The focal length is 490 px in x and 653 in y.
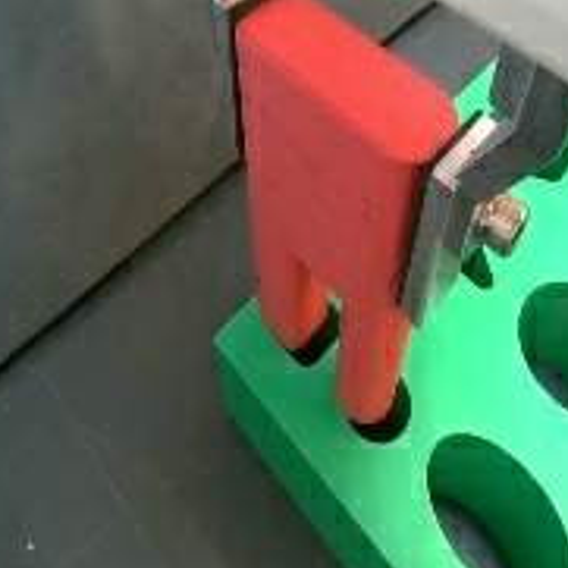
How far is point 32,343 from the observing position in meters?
0.268

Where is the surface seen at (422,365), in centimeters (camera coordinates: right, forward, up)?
(5.7, 19.9, -2.5)

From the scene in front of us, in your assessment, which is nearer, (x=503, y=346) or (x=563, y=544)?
(x=563, y=544)

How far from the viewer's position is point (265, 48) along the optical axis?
130mm

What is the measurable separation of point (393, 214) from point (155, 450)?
164 mm

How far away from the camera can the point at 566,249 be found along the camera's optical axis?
22.7 centimetres

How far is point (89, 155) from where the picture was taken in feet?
0.901

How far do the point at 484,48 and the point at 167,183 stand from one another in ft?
0.877

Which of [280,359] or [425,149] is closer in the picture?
[425,149]

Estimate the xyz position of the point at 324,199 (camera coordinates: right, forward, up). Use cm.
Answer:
(1.1, 13.7, 1.8)

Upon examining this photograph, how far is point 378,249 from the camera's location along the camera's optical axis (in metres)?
0.129

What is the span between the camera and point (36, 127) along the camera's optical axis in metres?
0.261

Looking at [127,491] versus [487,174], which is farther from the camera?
[127,491]

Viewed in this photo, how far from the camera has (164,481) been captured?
230 mm

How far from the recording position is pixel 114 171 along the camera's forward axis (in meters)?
0.282

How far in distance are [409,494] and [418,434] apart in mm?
19

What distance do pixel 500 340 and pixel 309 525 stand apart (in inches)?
4.07

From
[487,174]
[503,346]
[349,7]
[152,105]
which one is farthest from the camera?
[349,7]

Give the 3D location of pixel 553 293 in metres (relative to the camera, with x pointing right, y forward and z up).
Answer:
(0.125, 0.223, -0.003)

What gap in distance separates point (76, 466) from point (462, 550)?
7.08 inches

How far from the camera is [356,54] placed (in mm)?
127

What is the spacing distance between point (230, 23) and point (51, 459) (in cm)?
18.2

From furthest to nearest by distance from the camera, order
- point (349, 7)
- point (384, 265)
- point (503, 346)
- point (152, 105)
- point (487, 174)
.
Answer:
point (349, 7), point (152, 105), point (503, 346), point (384, 265), point (487, 174)
